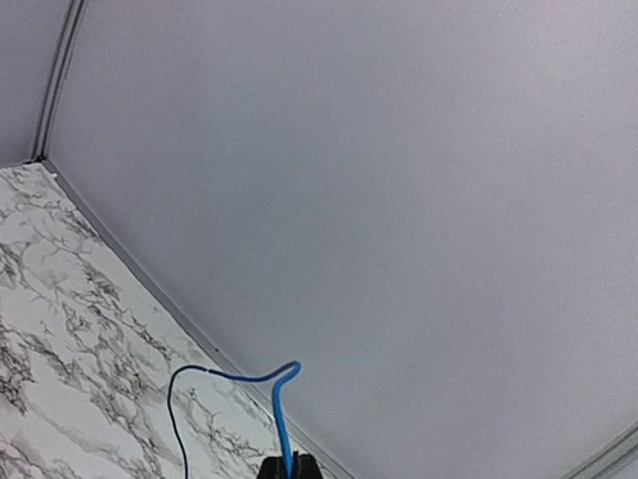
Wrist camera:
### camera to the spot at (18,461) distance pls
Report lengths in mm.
400

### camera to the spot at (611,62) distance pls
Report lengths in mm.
377

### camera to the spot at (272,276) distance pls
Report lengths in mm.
651

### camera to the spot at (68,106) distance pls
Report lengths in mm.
824

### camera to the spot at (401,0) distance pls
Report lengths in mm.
472

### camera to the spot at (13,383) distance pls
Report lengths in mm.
474

